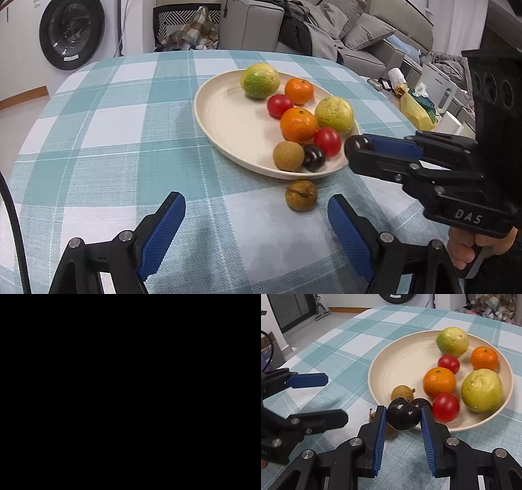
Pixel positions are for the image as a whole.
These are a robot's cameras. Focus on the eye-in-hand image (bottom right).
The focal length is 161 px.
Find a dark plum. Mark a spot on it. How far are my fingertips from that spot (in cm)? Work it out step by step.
Where the fingertips would meet: pixel (404, 416), depth ≈ 12.9 cm
Dark plum: pixel (403, 414), depth ≈ 11.3 cm
Forward = object depth - fingertip depth = 11.3 - 12.9 = -1.6 cm
Right of the fingertips ≈ -0.1 cm
Down from the fingertips ≈ -0.7 cm
Total distance = sqrt(forward^2 + right^2 + down^2) = sqrt((-1.6)^2 + (-0.1)^2 + (-0.7)^2) = 1.7 cm
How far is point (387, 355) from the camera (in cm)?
25.7
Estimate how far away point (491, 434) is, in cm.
15.0
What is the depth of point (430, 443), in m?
0.082
